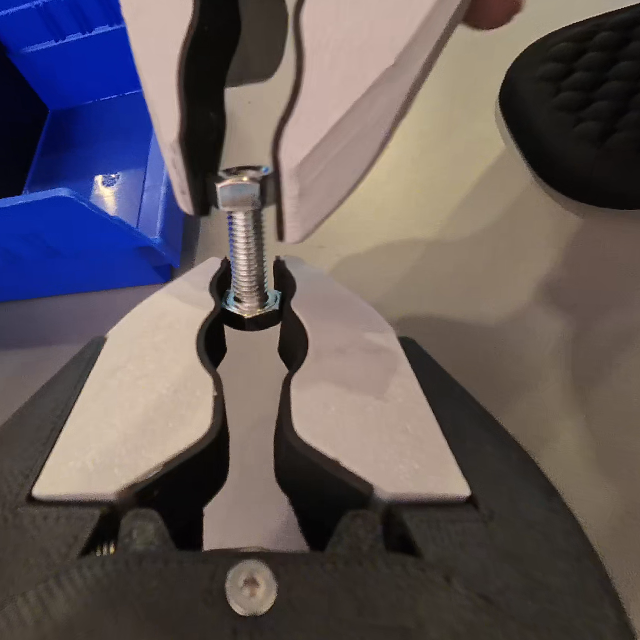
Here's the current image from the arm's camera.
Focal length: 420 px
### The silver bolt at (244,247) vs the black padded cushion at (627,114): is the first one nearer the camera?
Yes.

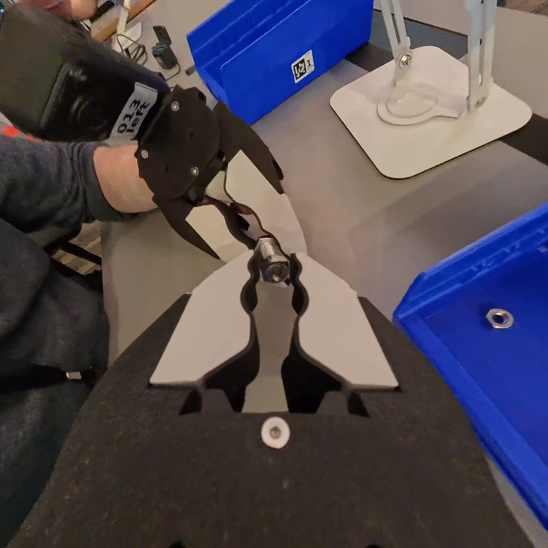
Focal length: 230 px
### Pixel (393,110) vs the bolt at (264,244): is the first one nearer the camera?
No.

